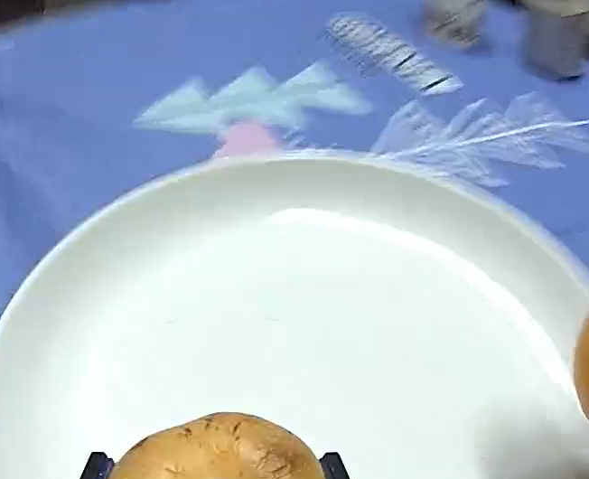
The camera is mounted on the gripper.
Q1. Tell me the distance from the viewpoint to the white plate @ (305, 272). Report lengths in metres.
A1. 0.257 metres

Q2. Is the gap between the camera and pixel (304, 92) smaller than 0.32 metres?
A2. No

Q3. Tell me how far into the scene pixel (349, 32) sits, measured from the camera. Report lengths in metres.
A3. 0.512 metres

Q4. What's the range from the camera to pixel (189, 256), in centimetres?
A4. 25.3 centimetres

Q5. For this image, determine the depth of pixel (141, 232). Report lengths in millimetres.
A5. 246 millimetres

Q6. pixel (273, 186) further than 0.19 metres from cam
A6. Yes

